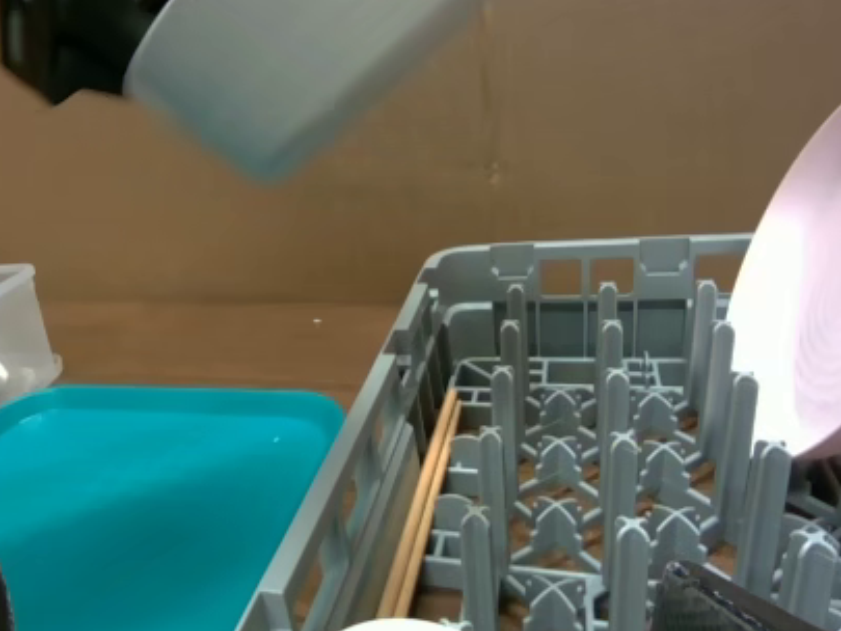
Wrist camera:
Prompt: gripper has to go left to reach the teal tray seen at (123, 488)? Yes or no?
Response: Yes

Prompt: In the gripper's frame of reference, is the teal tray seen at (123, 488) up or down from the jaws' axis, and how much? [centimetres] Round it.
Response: Down 20 centimetres

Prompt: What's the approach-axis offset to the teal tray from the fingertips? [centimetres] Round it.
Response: 29 centimetres

